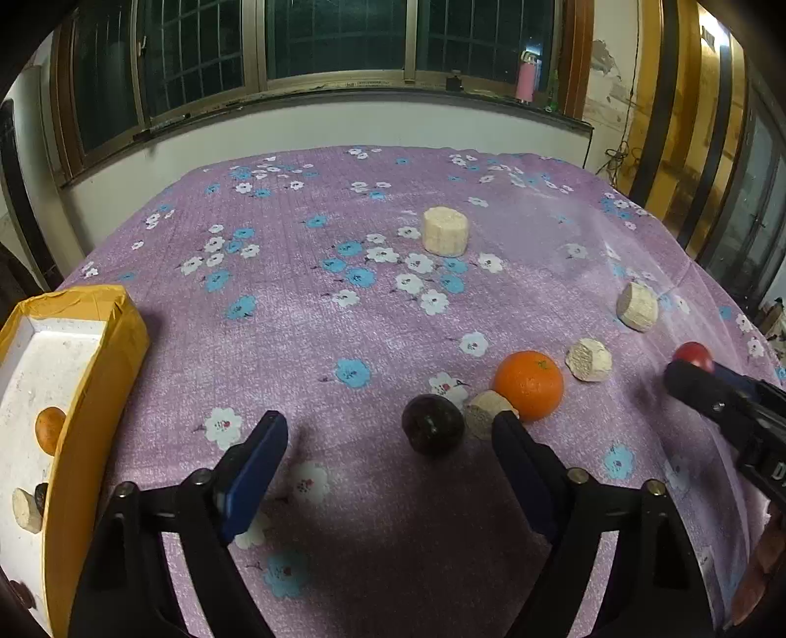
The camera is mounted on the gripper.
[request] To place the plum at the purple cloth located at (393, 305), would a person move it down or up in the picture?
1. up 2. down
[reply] 1.
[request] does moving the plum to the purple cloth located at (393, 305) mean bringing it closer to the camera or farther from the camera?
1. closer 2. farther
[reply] 2.
